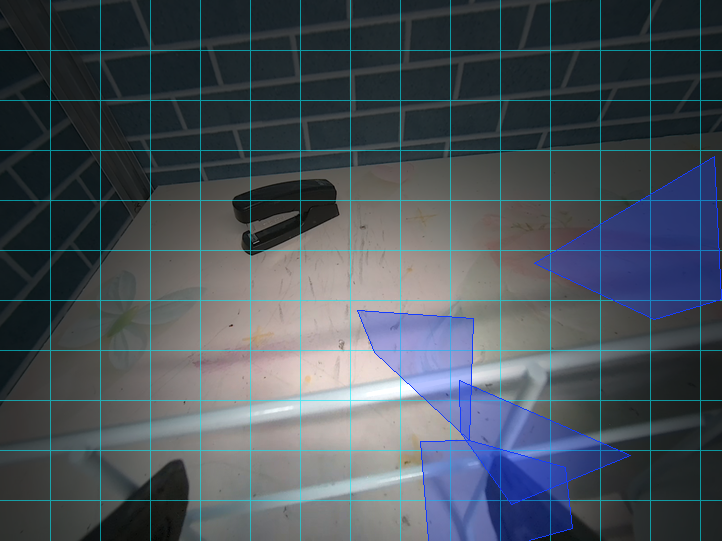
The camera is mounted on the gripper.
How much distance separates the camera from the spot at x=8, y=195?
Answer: 27.2 centimeters.
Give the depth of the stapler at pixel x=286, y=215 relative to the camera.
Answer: 30.6 centimeters.
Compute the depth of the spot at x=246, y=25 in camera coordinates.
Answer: 33.9 centimeters.
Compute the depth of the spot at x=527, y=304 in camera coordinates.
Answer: 24.1 centimeters.
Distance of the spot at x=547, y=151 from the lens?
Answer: 40.6 centimeters.
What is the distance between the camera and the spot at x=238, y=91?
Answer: 37.8 centimeters.
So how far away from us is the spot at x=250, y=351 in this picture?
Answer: 21.9 centimeters.
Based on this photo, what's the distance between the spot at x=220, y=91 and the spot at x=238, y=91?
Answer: 2.2 centimeters.
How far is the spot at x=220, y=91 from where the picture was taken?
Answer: 37.6 centimeters.
